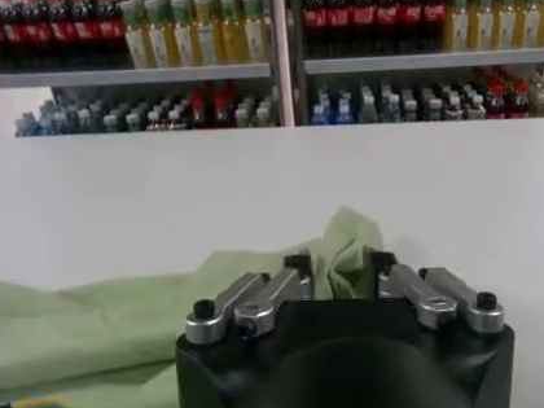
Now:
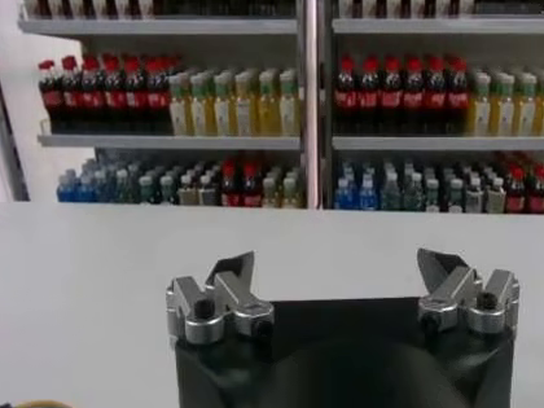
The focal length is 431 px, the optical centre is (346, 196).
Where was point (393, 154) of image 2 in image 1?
[369, 76]
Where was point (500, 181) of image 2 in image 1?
[480, 99]
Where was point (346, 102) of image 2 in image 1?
[316, 22]
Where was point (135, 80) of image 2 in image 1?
[83, 9]
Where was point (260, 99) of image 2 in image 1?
[224, 22]
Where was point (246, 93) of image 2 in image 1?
[208, 17]
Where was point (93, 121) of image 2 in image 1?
[43, 57]
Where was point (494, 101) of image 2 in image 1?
[472, 12]
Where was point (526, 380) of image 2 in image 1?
[507, 279]
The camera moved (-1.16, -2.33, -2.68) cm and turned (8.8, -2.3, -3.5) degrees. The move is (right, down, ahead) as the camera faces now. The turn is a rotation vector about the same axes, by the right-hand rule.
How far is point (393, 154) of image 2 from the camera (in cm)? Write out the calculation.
Same point in image 1: (369, 76)
Lens distortion: small
Without the rotation = (369, 76) rotated by (-8.8, 2.3, 3.5) degrees = (391, 147)
Disparity in y = 147 − 154 = -7 px, too small to triangulate
Depth ≈ 164.3 cm
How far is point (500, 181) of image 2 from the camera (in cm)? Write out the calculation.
Same point in image 1: (480, 99)
Lens distortion: small
Without the rotation = (480, 99) rotated by (-8.8, 2.3, 3.5) degrees = (500, 175)
Disparity in y = 175 − 181 = -6 px, too small to triangulate
Depth ≈ 142.2 cm
